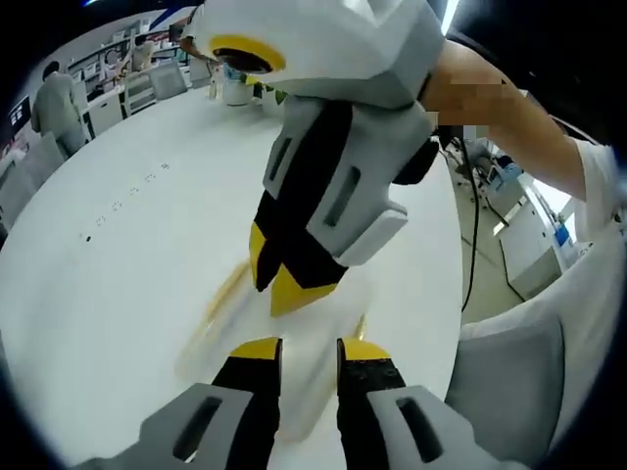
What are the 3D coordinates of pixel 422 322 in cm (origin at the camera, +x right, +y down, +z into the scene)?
(15.4, 11.0, 23.8)

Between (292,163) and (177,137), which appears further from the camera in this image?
(177,137)

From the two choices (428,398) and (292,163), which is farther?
(292,163)

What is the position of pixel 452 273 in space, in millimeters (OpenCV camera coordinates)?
(251, 55, 301)

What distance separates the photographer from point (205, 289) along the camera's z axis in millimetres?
213

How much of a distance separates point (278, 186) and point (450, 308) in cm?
31.0

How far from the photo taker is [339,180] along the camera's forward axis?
2.86 inches

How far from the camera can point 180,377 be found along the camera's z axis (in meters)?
0.148

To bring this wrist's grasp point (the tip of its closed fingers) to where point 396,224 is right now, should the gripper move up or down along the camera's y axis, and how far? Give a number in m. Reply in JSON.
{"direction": "up", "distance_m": 0.057}

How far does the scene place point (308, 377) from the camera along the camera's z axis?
180 millimetres

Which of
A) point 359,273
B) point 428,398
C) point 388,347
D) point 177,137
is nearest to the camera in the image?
point 428,398

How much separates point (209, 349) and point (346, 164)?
21.1 cm

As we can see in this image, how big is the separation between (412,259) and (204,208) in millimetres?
333

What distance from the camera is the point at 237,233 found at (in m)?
0.267

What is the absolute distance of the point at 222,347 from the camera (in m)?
0.181

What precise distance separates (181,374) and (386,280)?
27.8cm

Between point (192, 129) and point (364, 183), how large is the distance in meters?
0.559

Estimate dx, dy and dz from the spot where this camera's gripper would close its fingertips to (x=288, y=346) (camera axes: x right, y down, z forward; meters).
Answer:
(-0.020, 0.058, 0.073)

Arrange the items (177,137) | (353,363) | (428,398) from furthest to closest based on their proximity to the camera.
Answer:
(177,137) → (353,363) → (428,398)

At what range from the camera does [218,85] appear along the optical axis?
524mm

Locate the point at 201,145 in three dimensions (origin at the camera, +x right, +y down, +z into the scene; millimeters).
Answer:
(-243, -217, 381)

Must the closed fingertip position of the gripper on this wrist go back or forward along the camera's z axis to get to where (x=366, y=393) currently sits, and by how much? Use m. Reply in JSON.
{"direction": "back", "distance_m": 0.064}

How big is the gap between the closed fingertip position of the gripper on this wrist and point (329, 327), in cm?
10.6

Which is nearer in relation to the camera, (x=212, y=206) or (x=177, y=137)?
(x=212, y=206)

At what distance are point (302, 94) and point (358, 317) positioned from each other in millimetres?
227

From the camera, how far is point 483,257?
1572 millimetres

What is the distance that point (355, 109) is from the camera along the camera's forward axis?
60mm
